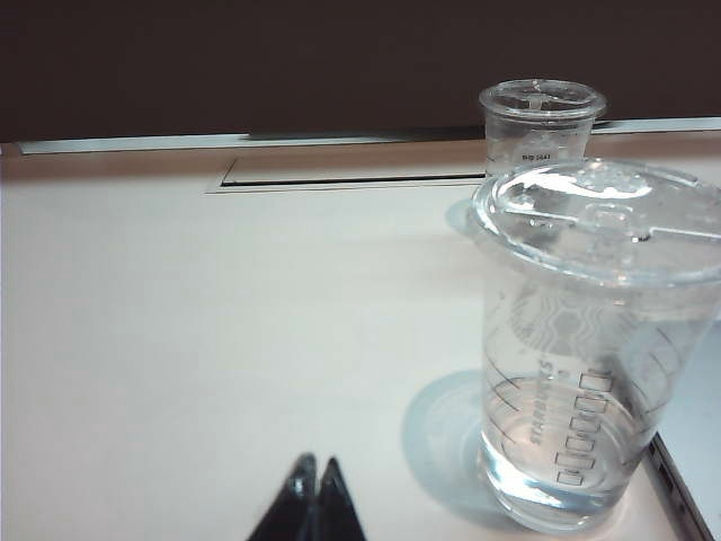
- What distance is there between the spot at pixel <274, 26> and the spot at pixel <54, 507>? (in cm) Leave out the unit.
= 55
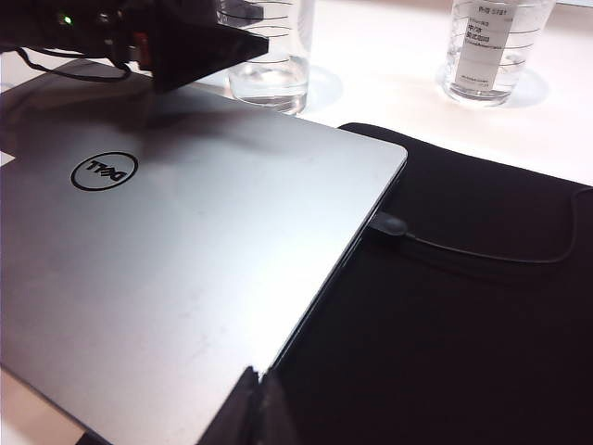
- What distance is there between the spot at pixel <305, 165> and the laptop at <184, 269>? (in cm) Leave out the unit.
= 10
